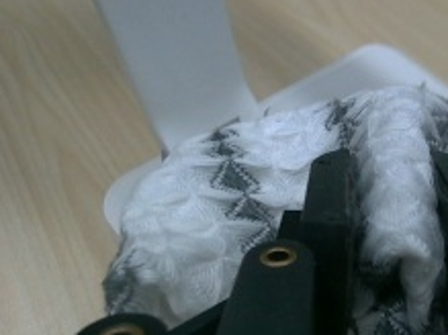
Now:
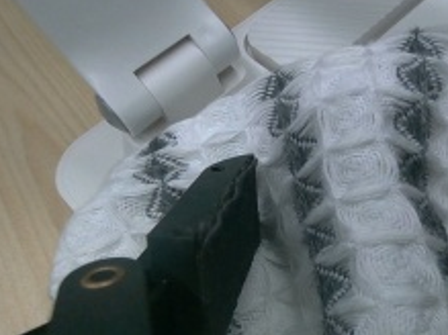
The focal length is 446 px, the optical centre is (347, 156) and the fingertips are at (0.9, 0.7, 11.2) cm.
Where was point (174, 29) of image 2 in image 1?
[229, 111]
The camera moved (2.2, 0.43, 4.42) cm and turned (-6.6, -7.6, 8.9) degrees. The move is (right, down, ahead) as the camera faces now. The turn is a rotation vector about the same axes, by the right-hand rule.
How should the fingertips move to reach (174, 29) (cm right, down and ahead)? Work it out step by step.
In image 1: (229, 111)
Lens distortion: small
Corrected for the turn = (229, 111) rotated by (6.6, 7.6, -8.9) degrees = (280, 75)
Shift in x = 280 - 174 = 106 px
Pixels from centre = 280 - 347 = -67 px
Depth = (focal length · move right - pixels from centre · move ahead) / shift = (446 · 2.2 - (-67) · 4.42) / 106 = (981.2 - (-296.14)) / 106 = 1277.34 / 106 = 12.1 cm
Right of the camera = (x - centre x) · depth / focal length = (174 - 347) · 12.1 / 446 = -4.7 cm
Down from the camera = (y - centre y) · depth / focal length = (29 - 156) · 12.1 / 446 = -3.4 cm
From the fingertips = (right, down, depth) - fingertips = (-4.7, -3.4, 12.1) - (0.9, 0.7, 11.2) = (-5.6, -4.1, 0.9) cm
Between the fingers? no
